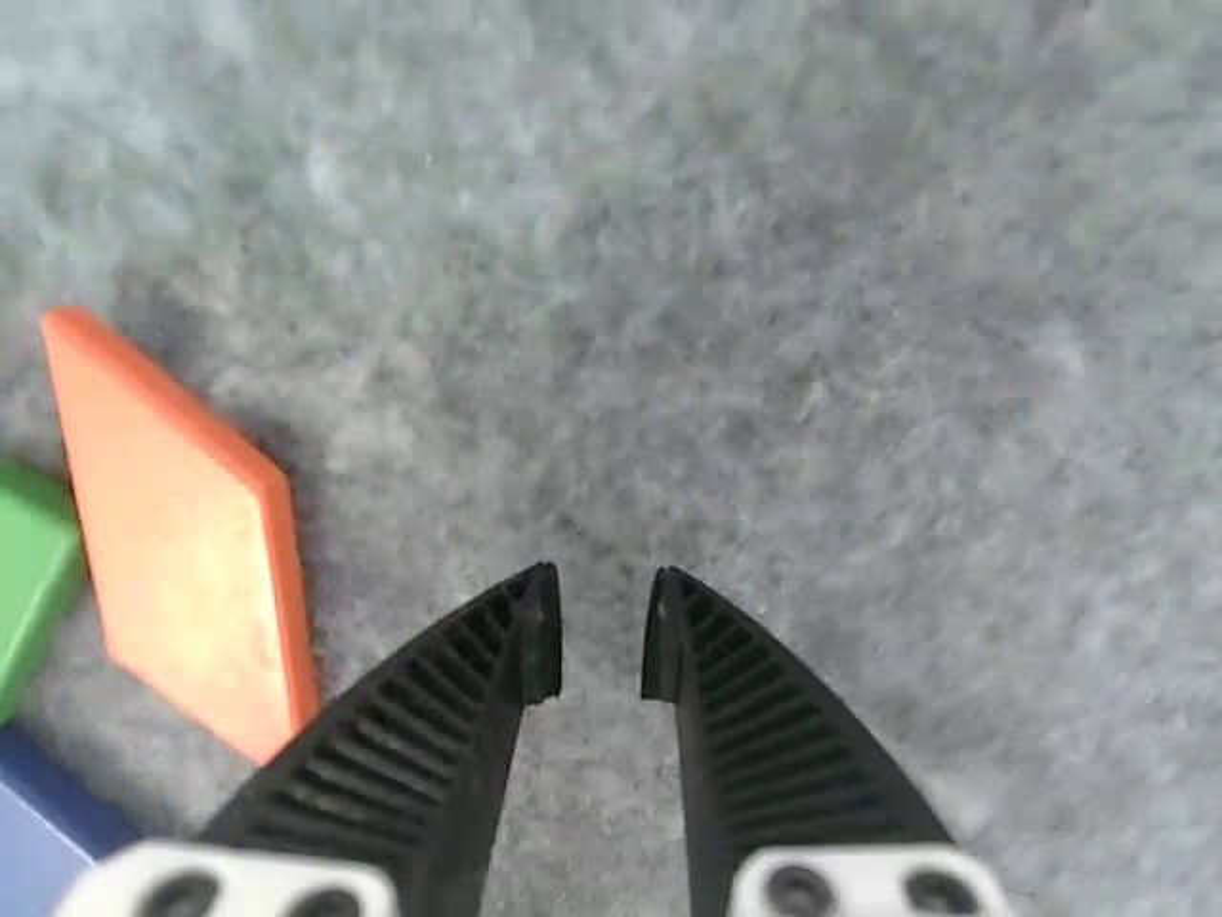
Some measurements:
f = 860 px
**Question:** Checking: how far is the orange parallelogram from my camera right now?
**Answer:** 114 mm

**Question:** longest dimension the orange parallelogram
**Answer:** 54 mm

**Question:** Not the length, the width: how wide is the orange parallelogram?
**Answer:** 27 mm

